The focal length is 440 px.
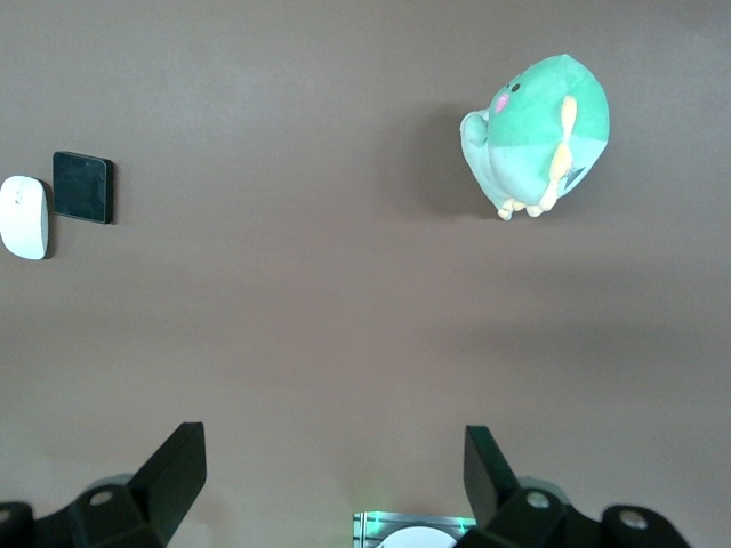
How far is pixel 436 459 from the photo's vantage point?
0.658 meters

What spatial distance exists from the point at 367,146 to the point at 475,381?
1.159 ft

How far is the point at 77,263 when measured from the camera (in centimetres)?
61.8

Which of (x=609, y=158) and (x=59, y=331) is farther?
(x=59, y=331)

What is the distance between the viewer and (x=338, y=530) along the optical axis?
0.701m

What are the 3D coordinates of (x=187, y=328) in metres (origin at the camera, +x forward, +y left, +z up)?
(0.632, 0.259, -0.075)

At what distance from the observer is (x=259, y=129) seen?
1.825 ft

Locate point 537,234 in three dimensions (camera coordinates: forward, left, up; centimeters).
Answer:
(56.6, -21.7, 5.3)

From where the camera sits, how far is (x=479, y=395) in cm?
62.6

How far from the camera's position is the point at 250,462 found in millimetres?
681

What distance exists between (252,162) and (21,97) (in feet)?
1.023

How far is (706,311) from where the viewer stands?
57.4cm

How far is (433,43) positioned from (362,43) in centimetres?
8.4

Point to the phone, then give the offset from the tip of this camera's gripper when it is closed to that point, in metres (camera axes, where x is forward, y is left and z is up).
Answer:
[83,185], offset (0.412, 0.363, 0.178)

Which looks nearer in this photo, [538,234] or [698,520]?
[538,234]

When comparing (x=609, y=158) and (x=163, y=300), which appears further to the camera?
(x=163, y=300)

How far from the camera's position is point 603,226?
0.557 meters

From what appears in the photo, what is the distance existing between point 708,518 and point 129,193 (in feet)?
3.102

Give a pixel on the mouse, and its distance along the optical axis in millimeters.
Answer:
(24,218), 574 millimeters
